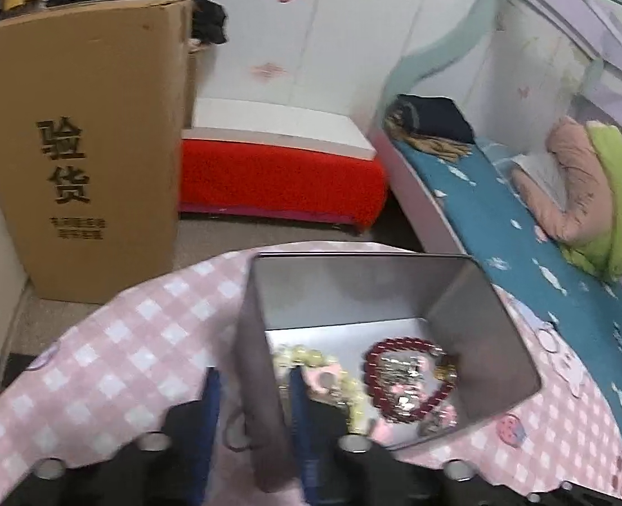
- How far is pixel (164, 145) from where the picture was taken?
- About 655mm from the camera.
- What is the depth value of pixel (236, 456)?
- Roughly 149mm.
- Checking: how far is pixel (5, 107) from my camera right now?
- I'd estimate 463mm.
- For this photo, is pixel (295, 131) or pixel (485, 139) closer to the camera?
- Looks like pixel (295, 131).
- What's the camera depth reading for pixel (310, 196)?
- Roughly 1289mm from the viewpoint.
- what is distance of pixel (527, 185) to the camera
- Pixel (527, 185) sits about 1303mm away.
